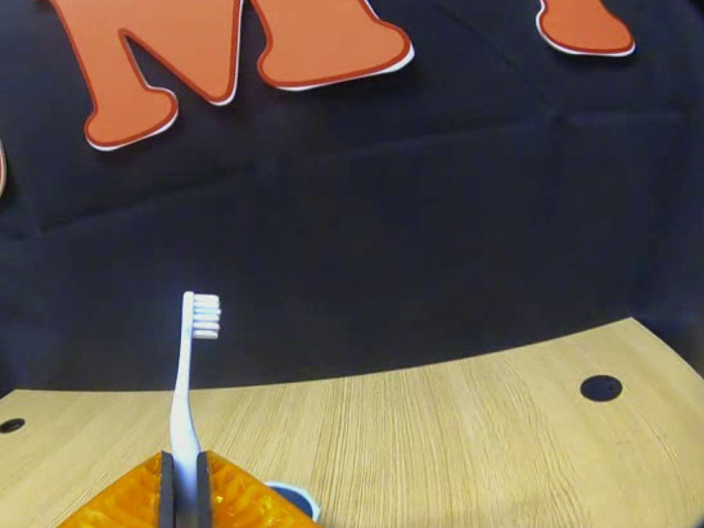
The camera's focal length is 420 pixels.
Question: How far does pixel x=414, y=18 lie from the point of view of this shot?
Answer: Relative to the camera, pixel x=414, y=18 sits at a depth of 348 millimetres.

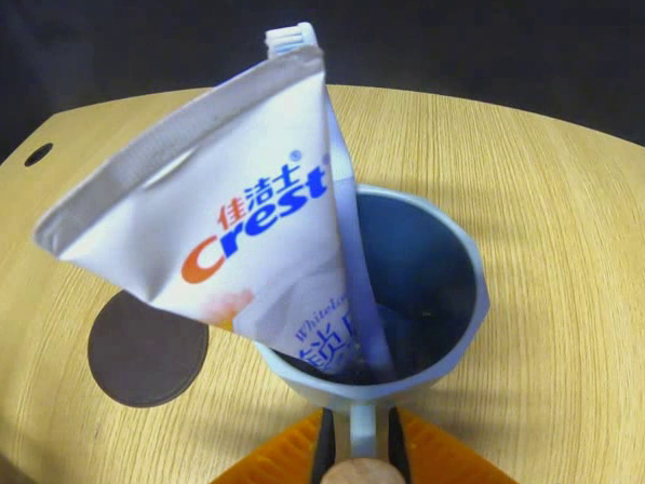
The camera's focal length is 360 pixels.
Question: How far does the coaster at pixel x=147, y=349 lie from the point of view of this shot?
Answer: Relative to the camera, the coaster at pixel x=147, y=349 sits at a depth of 187 millimetres.

